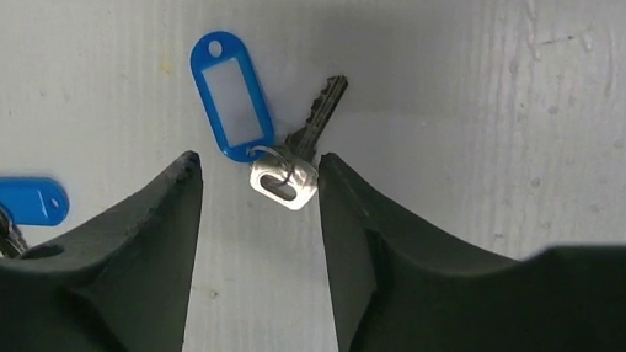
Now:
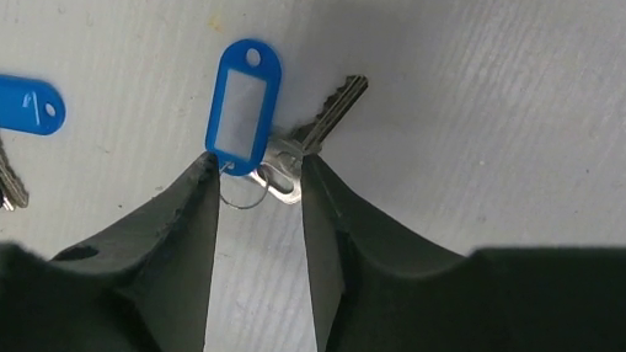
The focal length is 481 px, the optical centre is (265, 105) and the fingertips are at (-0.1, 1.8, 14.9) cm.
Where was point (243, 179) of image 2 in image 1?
[242, 194]
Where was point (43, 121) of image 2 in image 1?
[50, 213]
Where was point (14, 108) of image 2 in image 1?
[25, 206]
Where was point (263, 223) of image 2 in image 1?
[271, 230]
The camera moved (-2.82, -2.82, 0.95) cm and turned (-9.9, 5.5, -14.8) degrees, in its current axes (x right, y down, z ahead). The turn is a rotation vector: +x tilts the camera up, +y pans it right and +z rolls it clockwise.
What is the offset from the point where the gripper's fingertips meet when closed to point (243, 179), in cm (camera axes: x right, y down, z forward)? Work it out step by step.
Match in image 1: (242, 194)
Lens distortion: small
Without the rotation = (242, 194) rotated by (9.9, -5.5, 14.8) degrees = (185, 97)
Parallax in y = 97 − 179 = -82 px
Pixels from centre = 97 − 105 = -8 px
Depth = (focal length × move down − pixels from centre × move ahead) ÷ parallax = (481 × (-2.82) − (-8) × 0.95) ÷ (-82) = (-1356.42 − (-7.6)) ÷ (-82) = -1348.82 ÷ (-82) = 16.4 cm
Right of the camera = (x − centre x) × depth ÷ focal length = (243 − 265) × 16.4 ÷ 481 = -0.8 cm
Down from the camera = (y − centre y) × depth ÷ focal length = (179 − 105) × 16.4 ÷ 481 = 2.5 cm
Offset = (right, down, depth) − fingertips = (-0.8, 2.5, 16.4) − (-0.1, 1.8, 14.9) = (-0.7, 0.7, 1.5) cm
If I closed now, would that point be between the fingertips? maybe
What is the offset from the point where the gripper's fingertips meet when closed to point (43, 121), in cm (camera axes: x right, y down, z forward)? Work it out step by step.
Match in image 1: (50, 213)
Lens distortion: small
Without the rotation = (50, 213) rotated by (9.9, -5.5, 14.8) degrees = (-15, 66)
Parallax in x = -15 − 43 = -58 px
Pixels from centre = -15 − 265 = -280 px
Depth = (focal length × move right − pixels from centre × move ahead) ÷ parallax = (481 × (-2.82) − (-280) × 0.95) ÷ (-58) = (-1356.42 − (-266)) ÷ (-58) = -1090.42 ÷ (-58) = 18.8 cm
Right of the camera = (x − centre x) × depth ÷ focal length = (43 − 265) × 18.8 ÷ 481 = -8.7 cm
Down from the camera = (y − centre y) × depth ÷ focal length = (121 − 105) × 18.8 ÷ 481 = 0.6 cm
Offset = (right, down, depth) − fingertips = (-8.7, 0.6, 18.8) − (-0.1, 1.8, 14.9) = (-8.6, -1.2, 3.9) cm
If I closed now, would that point be between the fingertips? no
